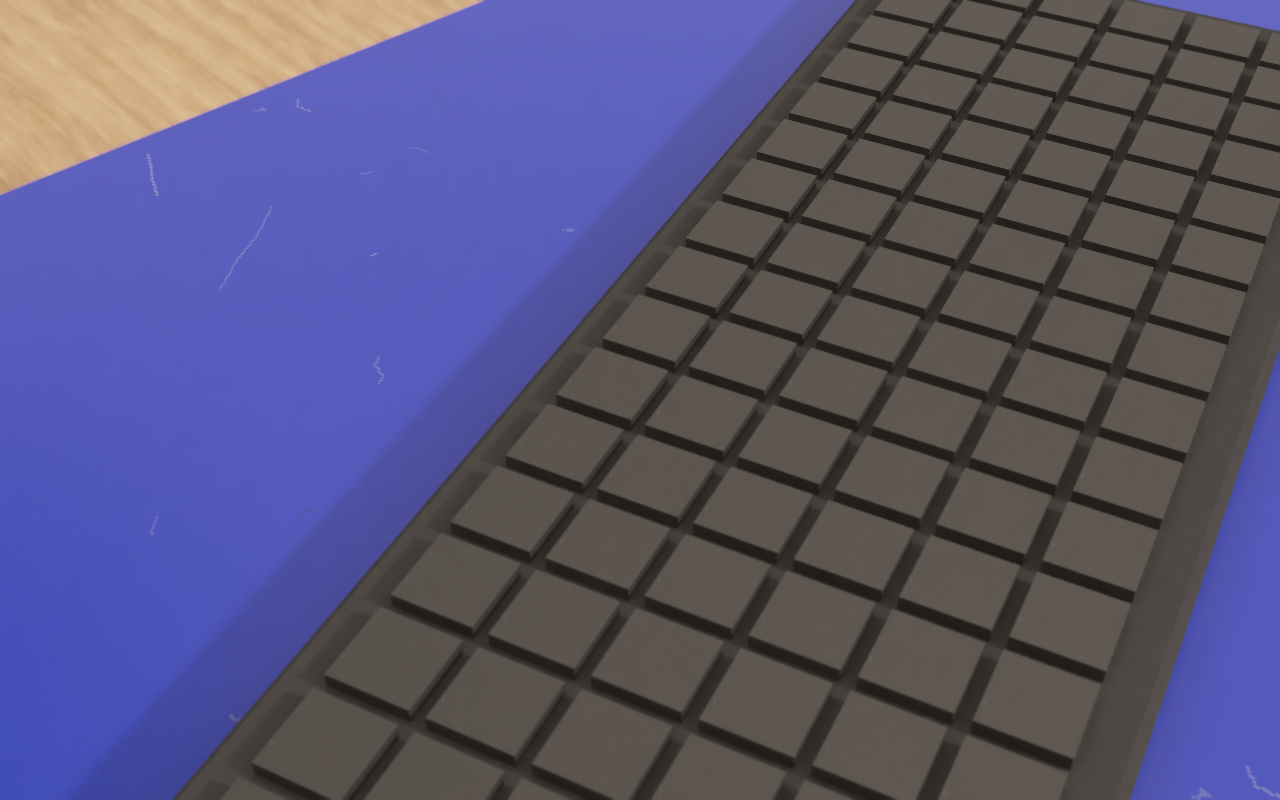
Question: which is deeper the keyboard at <848, 450> or the spot at pixel <347, 720>
Answer: The keyboard at <848, 450>.

Question: How far off is the spot at pixel <701, 770> from the keyboard at <848, 450>? (in inches) Roughly is fine.
Answer: 3 inches.

Question: Who's farther from the camera here, the spot at pixel <892, 443> or the spot at pixel <701, 770>?
Answer: The spot at pixel <892, 443>.

Question: I'd like to know which is nearer the camera: the spot at pixel <31, 689> or the spot at pixel <1185, 157>.
Answer: The spot at pixel <31, 689>.

